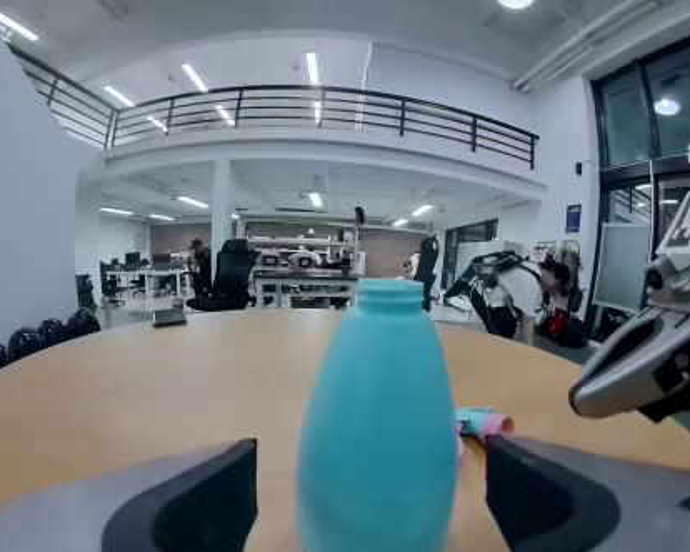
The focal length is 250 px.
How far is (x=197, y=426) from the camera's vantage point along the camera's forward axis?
0.190 meters

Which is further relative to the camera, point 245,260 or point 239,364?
point 245,260

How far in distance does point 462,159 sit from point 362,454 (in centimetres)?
438.2

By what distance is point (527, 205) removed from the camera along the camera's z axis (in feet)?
13.033

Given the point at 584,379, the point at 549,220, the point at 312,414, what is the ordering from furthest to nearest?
the point at 549,220 > the point at 584,379 > the point at 312,414

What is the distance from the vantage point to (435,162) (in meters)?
3.695

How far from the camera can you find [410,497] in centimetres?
5.9

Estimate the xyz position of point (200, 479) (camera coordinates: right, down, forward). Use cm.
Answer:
(-3.7, 4.7, 4.5)

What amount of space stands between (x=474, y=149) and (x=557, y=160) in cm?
137.9

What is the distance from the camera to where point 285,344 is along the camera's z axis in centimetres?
44.2

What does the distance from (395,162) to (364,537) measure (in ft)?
13.554

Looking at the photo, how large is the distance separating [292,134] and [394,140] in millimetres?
1460

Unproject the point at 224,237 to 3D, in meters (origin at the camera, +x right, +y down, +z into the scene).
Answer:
(-1.761, -0.591, 3.585)

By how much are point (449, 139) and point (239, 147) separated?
125.09 inches

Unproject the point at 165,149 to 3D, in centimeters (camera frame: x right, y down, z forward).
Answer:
(-286.1, -210.5, 353.7)

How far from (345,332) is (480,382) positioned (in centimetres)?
30.8

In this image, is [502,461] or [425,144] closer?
[502,461]

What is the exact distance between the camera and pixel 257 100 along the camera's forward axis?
11.755 feet

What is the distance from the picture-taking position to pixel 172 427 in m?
0.182

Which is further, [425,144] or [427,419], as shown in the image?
[425,144]

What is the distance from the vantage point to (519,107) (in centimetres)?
346.0

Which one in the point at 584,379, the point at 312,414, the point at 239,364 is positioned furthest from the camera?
the point at 239,364

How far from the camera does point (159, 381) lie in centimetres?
26.7
